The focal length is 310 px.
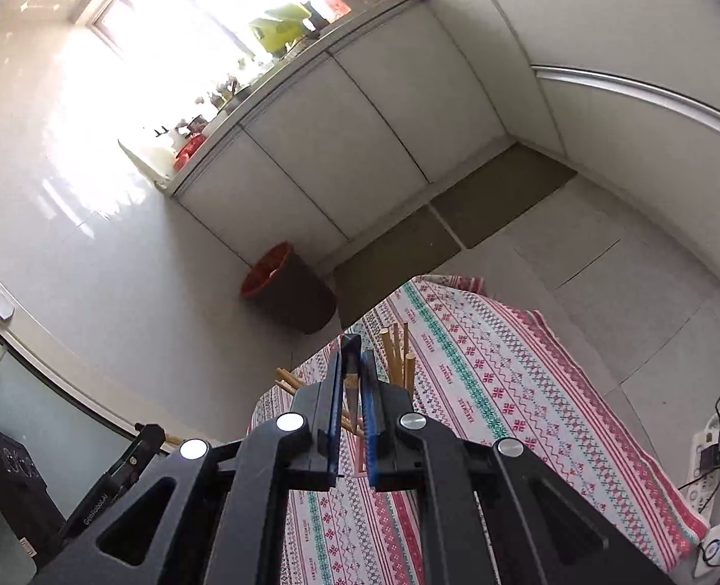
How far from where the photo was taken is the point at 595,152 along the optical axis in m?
0.577

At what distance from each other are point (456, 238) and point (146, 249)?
100.1cm

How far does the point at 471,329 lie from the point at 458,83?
93.3 cm

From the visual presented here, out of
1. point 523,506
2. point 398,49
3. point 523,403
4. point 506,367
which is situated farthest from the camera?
point 398,49

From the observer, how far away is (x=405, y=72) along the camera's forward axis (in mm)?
863

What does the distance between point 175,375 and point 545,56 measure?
120.9 centimetres

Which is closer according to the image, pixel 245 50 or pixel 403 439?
pixel 403 439

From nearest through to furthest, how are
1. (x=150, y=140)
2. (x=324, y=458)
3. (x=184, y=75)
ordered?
(x=324, y=458) → (x=150, y=140) → (x=184, y=75)

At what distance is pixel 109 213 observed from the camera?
696 millimetres

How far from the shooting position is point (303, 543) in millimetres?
368

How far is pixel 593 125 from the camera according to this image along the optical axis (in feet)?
1.660

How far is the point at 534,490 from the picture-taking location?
2.08 inches

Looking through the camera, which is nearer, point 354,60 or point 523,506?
point 523,506

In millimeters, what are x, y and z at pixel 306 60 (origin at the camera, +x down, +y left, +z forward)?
(-753, 171, 801)

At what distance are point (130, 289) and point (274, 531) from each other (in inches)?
34.25

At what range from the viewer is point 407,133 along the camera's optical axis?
1009mm

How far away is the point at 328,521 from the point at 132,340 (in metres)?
0.606

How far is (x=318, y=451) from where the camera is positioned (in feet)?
0.227

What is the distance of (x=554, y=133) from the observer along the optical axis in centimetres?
71.3

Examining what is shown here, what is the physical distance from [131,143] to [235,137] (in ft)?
1.568

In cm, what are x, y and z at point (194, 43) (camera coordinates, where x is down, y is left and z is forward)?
(-127.8, 84.3, 104.6)

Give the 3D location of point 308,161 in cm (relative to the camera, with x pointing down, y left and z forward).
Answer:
(-46.5, 18.1, 103.1)
